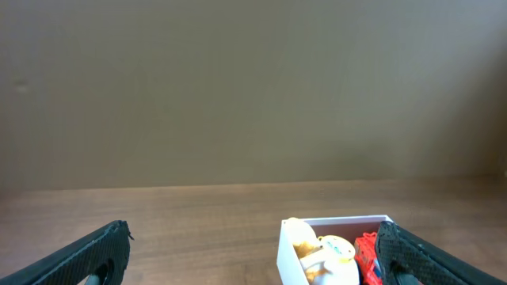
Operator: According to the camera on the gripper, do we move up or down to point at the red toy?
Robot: down
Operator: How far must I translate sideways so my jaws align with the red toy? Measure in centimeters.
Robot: right 16.9
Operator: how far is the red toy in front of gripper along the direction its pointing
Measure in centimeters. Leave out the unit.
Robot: 20.2
